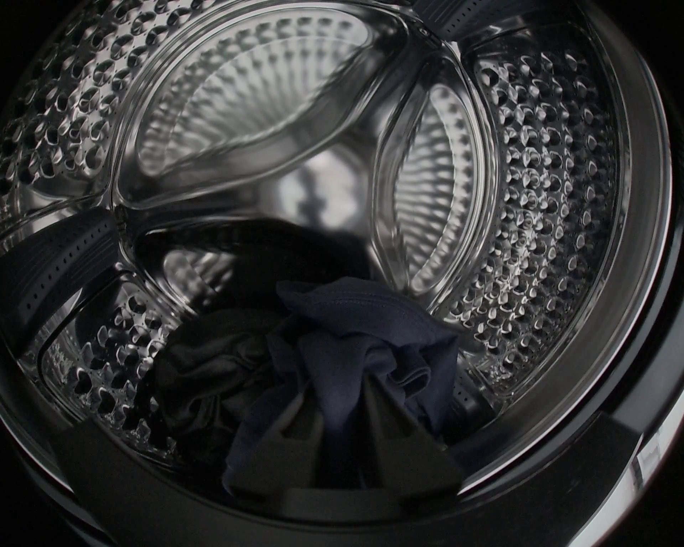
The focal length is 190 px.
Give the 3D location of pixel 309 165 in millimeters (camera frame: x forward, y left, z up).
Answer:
(137, 26, 88)

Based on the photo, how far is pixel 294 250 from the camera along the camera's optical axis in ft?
0.59

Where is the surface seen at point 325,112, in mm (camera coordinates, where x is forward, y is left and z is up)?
(119, 13, 129)

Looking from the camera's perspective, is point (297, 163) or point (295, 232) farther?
point (295, 232)

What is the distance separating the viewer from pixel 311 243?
0.17 metres

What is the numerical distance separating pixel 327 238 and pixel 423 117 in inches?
6.17

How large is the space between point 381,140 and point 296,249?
0.13m

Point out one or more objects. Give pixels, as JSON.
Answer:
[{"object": "black garment", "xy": [203, 378]}, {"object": "navy blue garment", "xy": [356, 335]}]

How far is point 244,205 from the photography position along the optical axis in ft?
0.48

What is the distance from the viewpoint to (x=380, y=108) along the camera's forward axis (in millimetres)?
124

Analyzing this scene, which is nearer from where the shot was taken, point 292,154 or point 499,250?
point 292,154

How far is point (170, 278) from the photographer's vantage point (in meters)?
0.18

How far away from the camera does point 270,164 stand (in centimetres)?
13.2

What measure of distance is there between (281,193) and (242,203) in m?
0.04

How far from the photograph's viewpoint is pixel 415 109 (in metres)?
0.13

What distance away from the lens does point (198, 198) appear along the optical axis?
0.14 m

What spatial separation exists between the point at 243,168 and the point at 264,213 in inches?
1.69

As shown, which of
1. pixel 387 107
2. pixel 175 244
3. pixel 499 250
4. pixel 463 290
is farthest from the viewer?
pixel 463 290
